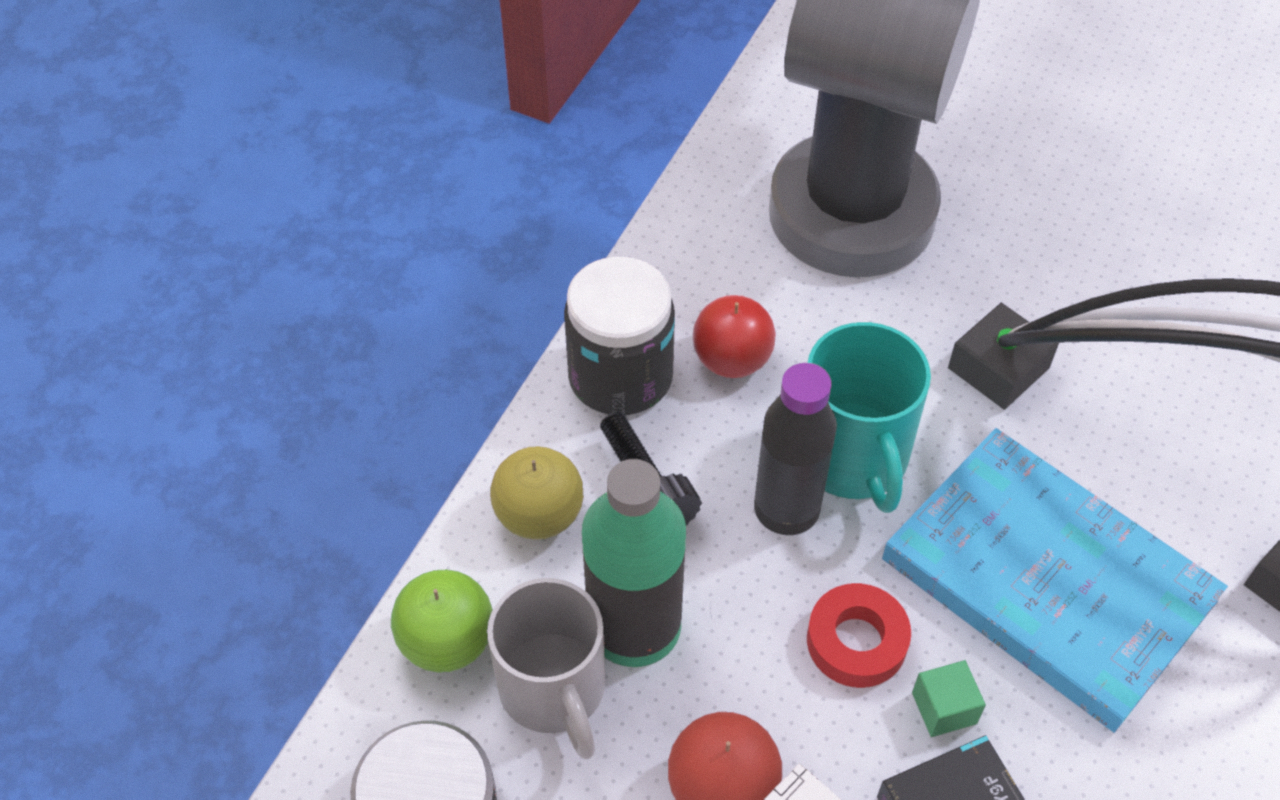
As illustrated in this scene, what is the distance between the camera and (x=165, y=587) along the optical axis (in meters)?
1.756

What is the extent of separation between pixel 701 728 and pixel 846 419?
0.222m

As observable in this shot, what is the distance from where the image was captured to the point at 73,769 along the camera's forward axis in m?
1.629

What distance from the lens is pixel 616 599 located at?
0.899 metres

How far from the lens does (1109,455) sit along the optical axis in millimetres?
1066

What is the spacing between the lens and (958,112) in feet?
4.140

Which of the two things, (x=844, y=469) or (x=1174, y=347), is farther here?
(x=1174, y=347)

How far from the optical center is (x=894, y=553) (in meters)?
1.001

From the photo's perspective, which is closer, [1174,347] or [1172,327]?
[1172,327]

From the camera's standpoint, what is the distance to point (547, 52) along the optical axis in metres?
2.081

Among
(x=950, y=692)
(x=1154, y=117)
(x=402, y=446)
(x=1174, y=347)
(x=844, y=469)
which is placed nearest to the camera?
(x=950, y=692)

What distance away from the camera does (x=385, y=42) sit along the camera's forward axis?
2.290 m

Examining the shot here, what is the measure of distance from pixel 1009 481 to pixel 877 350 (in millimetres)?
127

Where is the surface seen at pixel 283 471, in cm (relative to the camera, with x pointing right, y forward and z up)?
(-43.8, 184.8, -8.8)

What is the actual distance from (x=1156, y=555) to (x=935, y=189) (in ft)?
1.100

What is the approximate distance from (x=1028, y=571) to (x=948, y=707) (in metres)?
0.120

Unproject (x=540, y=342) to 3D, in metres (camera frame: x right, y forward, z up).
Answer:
(-0.130, 1.961, 0.075)
